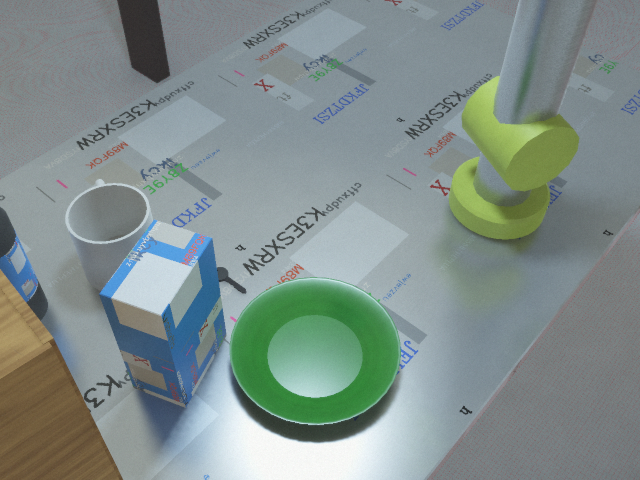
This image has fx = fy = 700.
Q: In this picture, how far from the camera is the plate at column 315, row 350, in m? Number only.
A: 0.737
Q: camera to the box at column 167, row 311 distance pls
Use m. Number only.
A: 0.581
Q: What distance is the key at column 225, row 278 from the camera at, in m? Number only.
A: 0.797
Q: Calculate the distance from the mug at column 106, row 223 to the key at column 225, row 278. Use m. Number only.
A: 0.155
Q: I want to know how far the point at column 534, row 211 is from the camera. Use m. Number only.
A: 0.832
Q: What is the depth value of the mug at column 106, row 223, in m? Number only.
A: 0.812
